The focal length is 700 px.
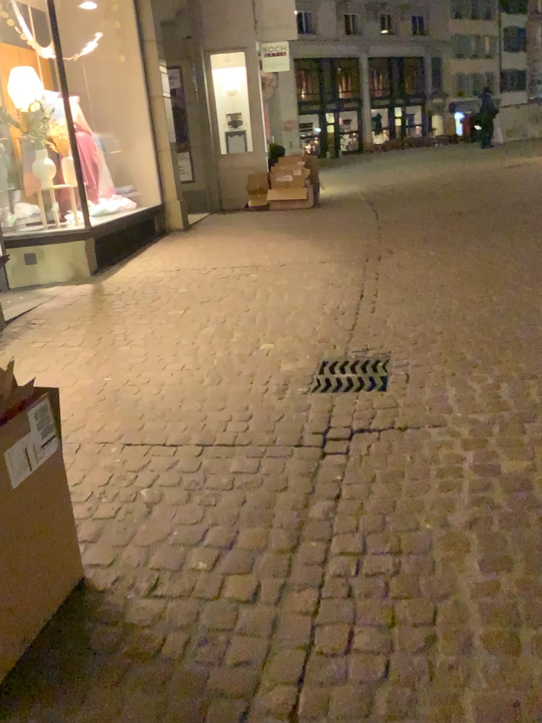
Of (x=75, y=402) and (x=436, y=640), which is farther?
(x=75, y=402)

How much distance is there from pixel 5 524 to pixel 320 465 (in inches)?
49.6

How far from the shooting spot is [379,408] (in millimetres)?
3079

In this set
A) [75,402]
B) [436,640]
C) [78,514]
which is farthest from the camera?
[75,402]

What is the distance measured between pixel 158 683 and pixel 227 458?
1120 mm

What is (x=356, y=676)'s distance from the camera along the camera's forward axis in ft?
5.62

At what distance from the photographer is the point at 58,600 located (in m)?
2.03

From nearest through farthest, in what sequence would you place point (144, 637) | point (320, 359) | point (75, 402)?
point (144, 637)
point (75, 402)
point (320, 359)

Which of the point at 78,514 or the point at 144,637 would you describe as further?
the point at 78,514

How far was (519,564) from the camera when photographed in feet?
6.50

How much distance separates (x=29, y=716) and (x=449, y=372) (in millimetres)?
2314

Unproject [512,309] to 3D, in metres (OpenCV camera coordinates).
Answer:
(1.40, -0.30, 4.09)

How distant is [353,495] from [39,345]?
2.63 meters

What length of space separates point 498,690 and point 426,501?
79cm

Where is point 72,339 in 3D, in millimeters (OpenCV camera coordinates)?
(-1262, -141, 4440)

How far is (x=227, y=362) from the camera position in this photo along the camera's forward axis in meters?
3.81

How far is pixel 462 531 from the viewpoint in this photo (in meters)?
2.16

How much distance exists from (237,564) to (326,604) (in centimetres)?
34

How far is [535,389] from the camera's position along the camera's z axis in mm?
3002

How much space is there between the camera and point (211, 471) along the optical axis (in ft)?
8.91

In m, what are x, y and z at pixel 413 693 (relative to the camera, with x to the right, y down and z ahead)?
(0.32, 0.76, 1.64)

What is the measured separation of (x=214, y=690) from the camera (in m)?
1.74

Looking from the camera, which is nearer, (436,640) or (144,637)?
(436,640)
